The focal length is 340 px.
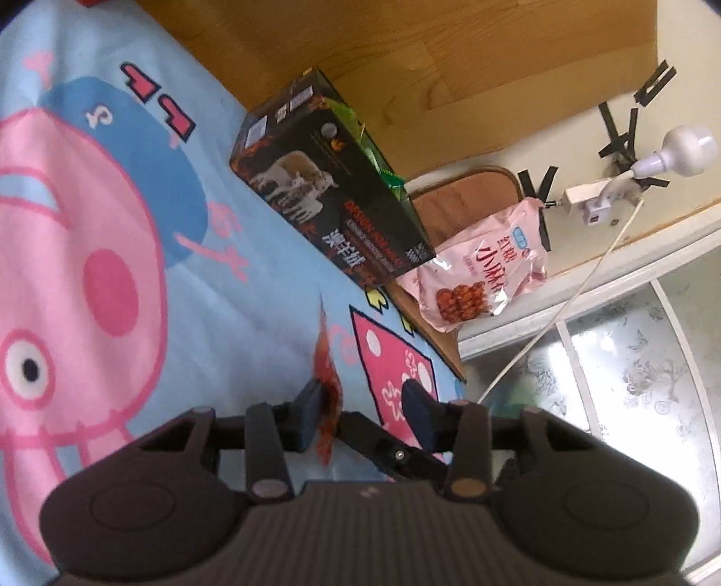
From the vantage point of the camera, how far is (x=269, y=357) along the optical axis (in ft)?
0.583

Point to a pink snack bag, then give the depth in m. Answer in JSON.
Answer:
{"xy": [487, 275], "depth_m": 0.452}

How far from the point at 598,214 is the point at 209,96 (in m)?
0.535

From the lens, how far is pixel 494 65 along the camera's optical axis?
27.5cm

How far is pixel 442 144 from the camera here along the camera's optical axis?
37.5 centimetres

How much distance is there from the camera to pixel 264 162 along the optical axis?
211mm

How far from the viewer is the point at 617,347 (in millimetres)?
581

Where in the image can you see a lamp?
[676,149]

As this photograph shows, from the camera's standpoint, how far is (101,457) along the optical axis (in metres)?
0.077

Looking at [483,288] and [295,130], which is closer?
[295,130]

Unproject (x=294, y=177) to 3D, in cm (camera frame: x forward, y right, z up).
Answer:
(22.6, -5.4, 9.6)

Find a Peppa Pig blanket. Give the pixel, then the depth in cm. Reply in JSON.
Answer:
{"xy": [113, 253], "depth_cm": 10.8}

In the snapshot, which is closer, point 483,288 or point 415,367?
point 415,367

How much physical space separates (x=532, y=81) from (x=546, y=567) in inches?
16.79

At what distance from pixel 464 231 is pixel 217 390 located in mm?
403

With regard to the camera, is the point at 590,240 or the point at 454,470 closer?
the point at 454,470

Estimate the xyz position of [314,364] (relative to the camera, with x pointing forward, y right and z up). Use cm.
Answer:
(21.0, -3.4, -3.5)

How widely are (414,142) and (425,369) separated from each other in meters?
0.288

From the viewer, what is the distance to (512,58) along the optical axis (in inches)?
10.44

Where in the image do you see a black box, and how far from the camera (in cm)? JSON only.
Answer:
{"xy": [329, 189], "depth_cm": 24.2}

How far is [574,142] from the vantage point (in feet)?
1.254
